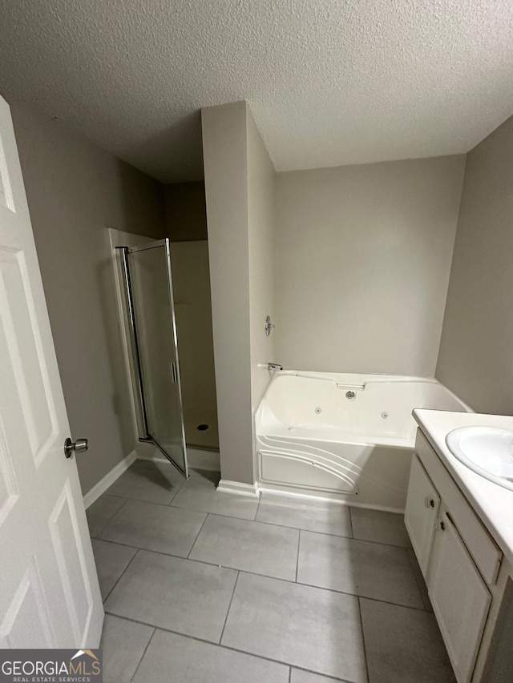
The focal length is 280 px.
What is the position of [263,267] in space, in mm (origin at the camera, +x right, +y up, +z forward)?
(49, 533, 2051)

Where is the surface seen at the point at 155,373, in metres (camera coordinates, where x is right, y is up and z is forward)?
(-0.79, -0.25, 2.21)

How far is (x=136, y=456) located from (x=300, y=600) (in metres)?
1.67

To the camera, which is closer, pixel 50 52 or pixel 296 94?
pixel 50 52

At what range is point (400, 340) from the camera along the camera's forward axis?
8.24 feet

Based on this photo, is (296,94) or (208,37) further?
(296,94)

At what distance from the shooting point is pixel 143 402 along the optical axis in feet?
7.55

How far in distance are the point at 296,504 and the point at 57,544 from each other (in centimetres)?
142

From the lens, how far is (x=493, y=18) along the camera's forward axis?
39.2 inches

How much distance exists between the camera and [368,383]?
8.22 feet

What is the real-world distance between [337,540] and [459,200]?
254cm

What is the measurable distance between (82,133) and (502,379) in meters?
2.90

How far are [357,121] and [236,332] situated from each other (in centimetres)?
141

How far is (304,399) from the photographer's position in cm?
264

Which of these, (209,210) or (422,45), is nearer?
(422,45)

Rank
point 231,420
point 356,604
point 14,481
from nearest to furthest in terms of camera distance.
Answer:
point 14,481, point 356,604, point 231,420

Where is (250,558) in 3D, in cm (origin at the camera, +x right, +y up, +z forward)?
(-3, -117, 152)

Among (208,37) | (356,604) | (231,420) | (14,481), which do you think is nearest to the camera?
(14,481)

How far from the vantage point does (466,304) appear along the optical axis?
6.68 ft

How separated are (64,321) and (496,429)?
233cm

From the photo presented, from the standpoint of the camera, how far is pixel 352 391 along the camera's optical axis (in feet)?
8.30

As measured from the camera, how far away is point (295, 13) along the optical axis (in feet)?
3.15

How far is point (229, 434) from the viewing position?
1918 millimetres
